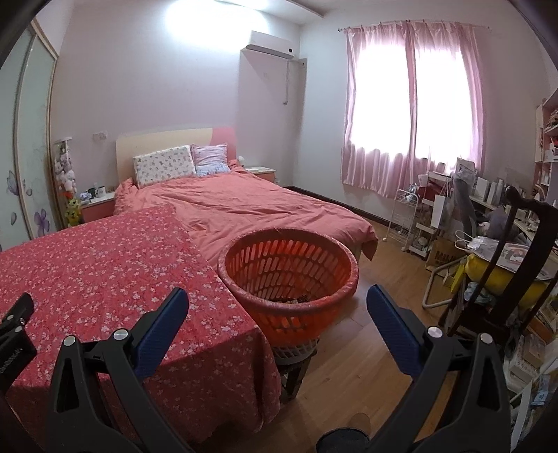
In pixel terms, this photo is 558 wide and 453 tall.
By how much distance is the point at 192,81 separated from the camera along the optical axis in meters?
1.937

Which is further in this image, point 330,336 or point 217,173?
point 217,173

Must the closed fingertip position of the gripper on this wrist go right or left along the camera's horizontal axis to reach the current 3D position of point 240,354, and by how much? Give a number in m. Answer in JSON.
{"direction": "left", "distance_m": 0.051}

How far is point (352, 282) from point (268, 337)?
0.551ft

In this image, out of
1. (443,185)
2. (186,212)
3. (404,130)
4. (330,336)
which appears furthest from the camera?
(404,130)

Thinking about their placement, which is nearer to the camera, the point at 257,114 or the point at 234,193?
the point at 234,193

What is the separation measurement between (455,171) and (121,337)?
2.180 meters

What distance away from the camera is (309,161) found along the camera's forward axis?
3.043m

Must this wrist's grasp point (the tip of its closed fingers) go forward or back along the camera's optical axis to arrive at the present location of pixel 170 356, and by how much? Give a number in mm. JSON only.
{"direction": "forward", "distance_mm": 56}

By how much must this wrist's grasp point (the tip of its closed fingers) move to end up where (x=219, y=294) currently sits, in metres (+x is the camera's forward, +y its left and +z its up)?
(0.164, 0.087, -0.061)

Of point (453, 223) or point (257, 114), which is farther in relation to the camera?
point (257, 114)

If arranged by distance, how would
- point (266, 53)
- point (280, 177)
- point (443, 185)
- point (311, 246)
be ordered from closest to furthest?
1. point (311, 246)
2. point (443, 185)
3. point (266, 53)
4. point (280, 177)

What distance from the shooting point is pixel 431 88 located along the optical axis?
138.2 centimetres

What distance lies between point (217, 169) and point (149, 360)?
2.375 m

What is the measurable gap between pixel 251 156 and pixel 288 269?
2.533 meters

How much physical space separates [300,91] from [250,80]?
32.80 inches

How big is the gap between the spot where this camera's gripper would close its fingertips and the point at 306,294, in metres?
0.453

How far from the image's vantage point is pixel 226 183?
190.7 cm

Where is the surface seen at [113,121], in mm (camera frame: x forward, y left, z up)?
(1566, 1747, 1126)

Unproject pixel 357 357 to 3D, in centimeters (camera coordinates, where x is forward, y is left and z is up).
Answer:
(84.1, -37.7, -62.0)

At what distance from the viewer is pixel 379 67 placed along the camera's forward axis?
1.721 m

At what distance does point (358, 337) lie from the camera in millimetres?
955

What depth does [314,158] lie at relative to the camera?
2960mm

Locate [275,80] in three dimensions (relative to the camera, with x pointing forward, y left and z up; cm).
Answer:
(256.4, 4.6, 209.7)

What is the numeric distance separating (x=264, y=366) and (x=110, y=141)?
8.189 ft

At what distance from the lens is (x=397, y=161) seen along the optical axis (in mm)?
1941

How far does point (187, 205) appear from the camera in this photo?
1378mm
